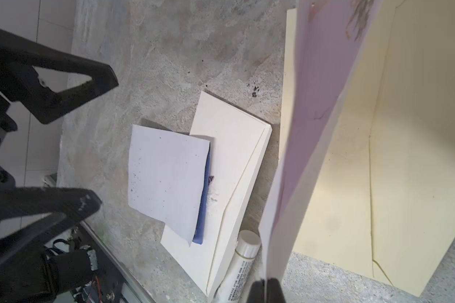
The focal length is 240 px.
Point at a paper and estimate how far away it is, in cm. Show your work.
Position in the image: (166, 154)
Endpoints: (157, 219), (171, 131)
Apparent span = √((171 - 157)² + (219 - 131)²) = 89 px
True span ≈ 12.5 cm
Depth = focal length × true span / apparent span = 240 × 12.5 / 89 = 33.7 cm
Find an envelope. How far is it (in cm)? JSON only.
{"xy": [421, 139], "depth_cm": 18.3}
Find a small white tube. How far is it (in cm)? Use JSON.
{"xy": [229, 290], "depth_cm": 26.5}
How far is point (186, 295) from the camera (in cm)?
33.8
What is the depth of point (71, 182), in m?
0.550
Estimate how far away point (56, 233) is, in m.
0.128
